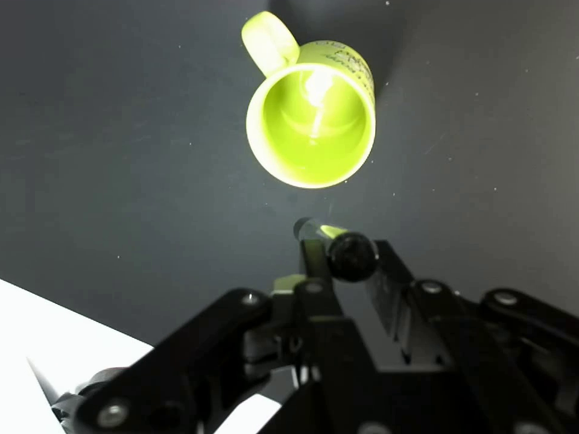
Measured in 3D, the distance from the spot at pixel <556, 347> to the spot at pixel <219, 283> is 43 cm.
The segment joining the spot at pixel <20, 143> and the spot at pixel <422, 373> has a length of 49 cm.
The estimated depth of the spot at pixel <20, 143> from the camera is 45 cm.
